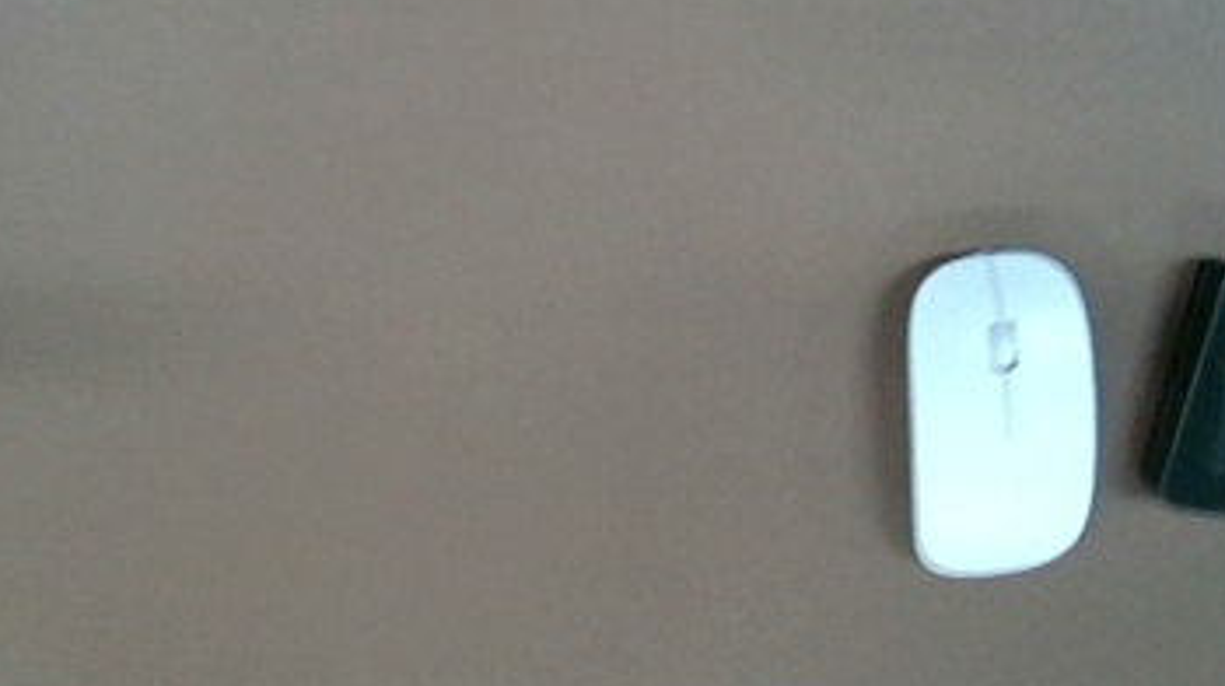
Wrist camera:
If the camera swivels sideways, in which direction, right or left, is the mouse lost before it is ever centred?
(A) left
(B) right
A
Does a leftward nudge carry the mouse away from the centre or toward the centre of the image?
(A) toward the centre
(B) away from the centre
A
